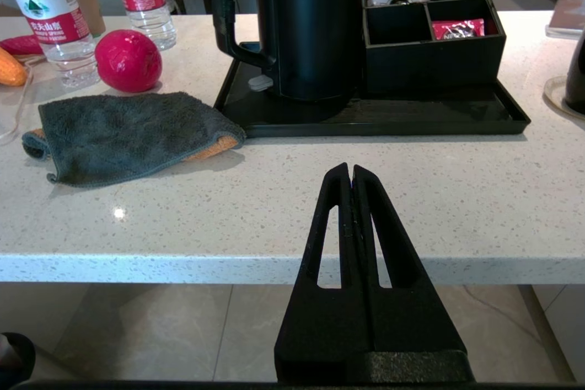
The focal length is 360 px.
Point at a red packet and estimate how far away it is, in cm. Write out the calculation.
Position in the image: (450, 29)
Opposite edges: (433, 30), (484, 27)
Size in the image = √((484 − 433)² + (30 − 27)²) = 51 px
Actual size ≈ 6.4 cm
Depth = focal length × actual size ÷ size in the image = 360 × 6.4 ÷ 51 = 45.2 cm
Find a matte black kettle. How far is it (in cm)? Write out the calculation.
Position in the image: (308, 57)
Opposite edges: (218, 46), (361, 46)
Size in the image = 361 − 218 = 143 px
Actual size ≈ 17.3 cm
Depth = focal length × actual size ÷ size in the image = 360 × 17.3 ÷ 143 = 43.6 cm
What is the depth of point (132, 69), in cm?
45.7
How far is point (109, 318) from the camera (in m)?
1.231
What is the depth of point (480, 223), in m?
0.316
